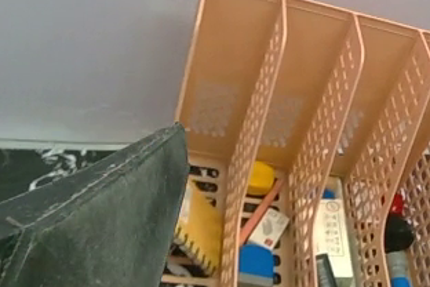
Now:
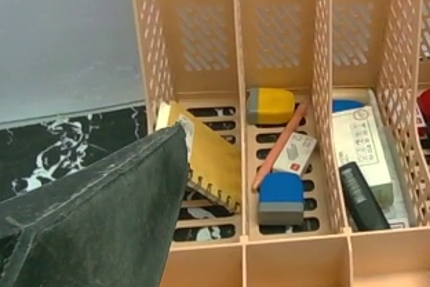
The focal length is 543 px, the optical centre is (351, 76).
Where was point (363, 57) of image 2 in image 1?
[340, 151]
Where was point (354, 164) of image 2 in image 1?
[326, 255]
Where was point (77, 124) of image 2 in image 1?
[71, 158]
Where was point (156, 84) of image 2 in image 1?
hidden
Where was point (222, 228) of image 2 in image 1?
out of view
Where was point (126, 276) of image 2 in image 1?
on the gripper
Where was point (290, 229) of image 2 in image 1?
out of view
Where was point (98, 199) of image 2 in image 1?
on the gripper
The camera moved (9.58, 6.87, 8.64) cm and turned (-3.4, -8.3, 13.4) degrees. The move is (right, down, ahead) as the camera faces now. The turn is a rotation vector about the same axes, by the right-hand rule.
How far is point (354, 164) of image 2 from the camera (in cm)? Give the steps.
Same point in image 1: (326, 255)
Lens distortion: small
Without the rotation = (326, 255) rotated by (3.4, 8.3, -13.4) degrees = (442, 213)
Parallax in x = 442 - 354 = 88 px
Pixels from centre = 442 - 351 = 91 px
Depth = (focal length · move right - pixels from centre · move ahead) / parallax = (543 · 9.58 - 91 · 8.64) / 88 = (5201.94 - 786.24) / 88 = 4415.7 / 88 = 50.2 cm
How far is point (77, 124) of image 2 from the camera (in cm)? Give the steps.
Same point in image 1: (71, 158)
Lens distortion: small
Without the rotation = (71, 158) rotated by (3.4, 8.3, -13.4) degrees = (186, 171)
Parallax in x = 186 - 77 = 109 px
Pixels from centre = 186 - 351 = -165 px
Depth = (focal length · move right - pixels from centre · move ahead) / parallax = (543 · 9.58 - (-165) · 8.64) / 109 = (5201.94 - (-1425.6)) / 109 = 6627.54 / 109 = 60.8 cm
